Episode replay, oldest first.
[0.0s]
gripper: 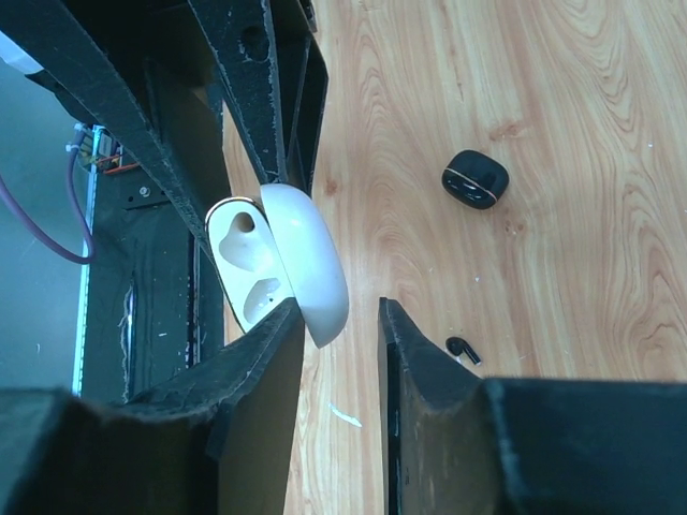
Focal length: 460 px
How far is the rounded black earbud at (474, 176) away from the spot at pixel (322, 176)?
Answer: approximately 14.8 cm
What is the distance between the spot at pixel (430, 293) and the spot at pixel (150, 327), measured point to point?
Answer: approximately 27.7 cm
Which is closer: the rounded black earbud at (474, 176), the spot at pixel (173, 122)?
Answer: the spot at pixel (173, 122)
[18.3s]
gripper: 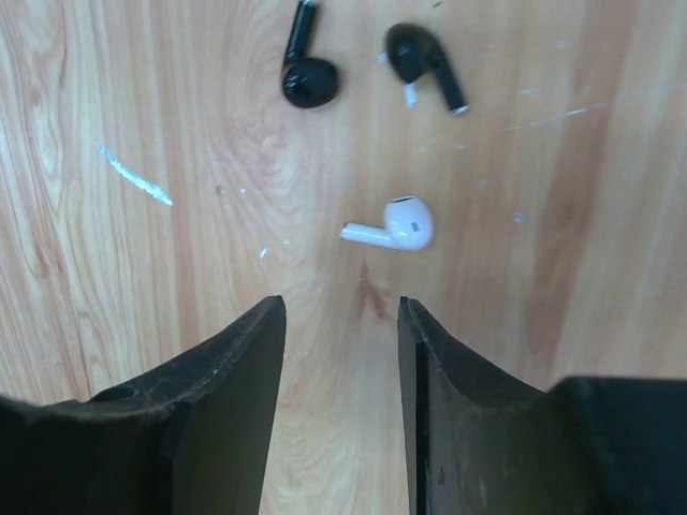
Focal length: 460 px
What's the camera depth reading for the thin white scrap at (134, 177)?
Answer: approximately 17.6 cm
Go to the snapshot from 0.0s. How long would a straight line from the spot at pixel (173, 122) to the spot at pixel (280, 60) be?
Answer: approximately 4.2 cm
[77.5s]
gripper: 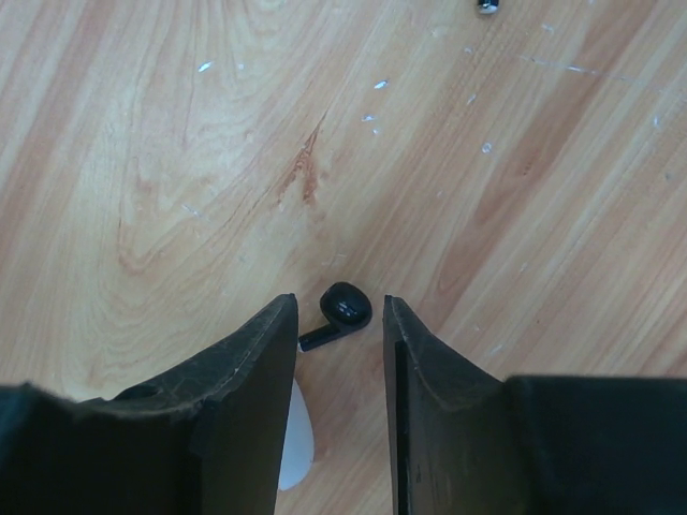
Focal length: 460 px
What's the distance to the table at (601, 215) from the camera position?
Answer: approximately 15.8 cm
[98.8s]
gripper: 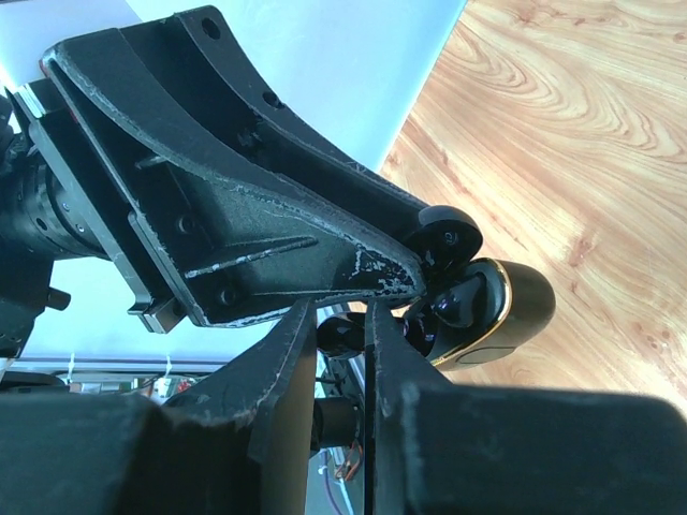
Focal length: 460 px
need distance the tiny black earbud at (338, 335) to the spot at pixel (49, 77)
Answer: approximately 11.2 cm
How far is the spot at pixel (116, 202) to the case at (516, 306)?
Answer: approximately 13.1 cm
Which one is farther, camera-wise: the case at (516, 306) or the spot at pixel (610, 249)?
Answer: the spot at pixel (610, 249)
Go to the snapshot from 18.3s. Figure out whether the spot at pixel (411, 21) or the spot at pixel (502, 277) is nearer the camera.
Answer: the spot at pixel (411, 21)
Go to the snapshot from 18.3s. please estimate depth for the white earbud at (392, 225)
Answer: approximately 15.3 cm
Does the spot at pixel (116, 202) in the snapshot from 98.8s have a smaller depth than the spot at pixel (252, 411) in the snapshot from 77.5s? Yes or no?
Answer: no
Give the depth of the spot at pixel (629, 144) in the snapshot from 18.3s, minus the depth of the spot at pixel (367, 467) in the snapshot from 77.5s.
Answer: -5.2 cm
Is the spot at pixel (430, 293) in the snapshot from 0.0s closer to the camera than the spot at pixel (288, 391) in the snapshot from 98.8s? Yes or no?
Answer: no
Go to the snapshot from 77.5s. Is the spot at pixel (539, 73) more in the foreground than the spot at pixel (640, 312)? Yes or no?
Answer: yes
